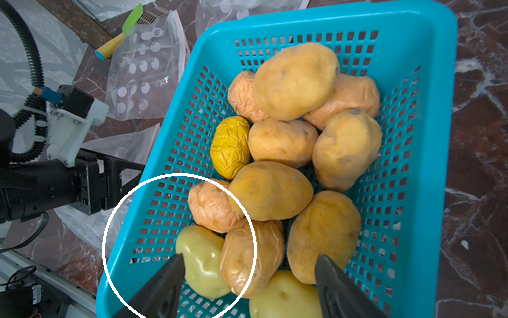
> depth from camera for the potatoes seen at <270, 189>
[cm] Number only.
17.5
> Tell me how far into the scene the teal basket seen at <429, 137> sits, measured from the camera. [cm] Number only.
12.6
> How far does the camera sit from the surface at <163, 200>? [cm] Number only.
21.0
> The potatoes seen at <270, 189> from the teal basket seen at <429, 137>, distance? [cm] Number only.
12.5
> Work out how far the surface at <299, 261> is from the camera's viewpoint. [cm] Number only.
17.0
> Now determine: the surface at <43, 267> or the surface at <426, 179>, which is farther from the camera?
surface at <43, 267>
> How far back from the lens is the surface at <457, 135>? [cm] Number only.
20.5
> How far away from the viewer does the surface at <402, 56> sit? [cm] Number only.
18.1
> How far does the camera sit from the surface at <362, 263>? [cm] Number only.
16.5
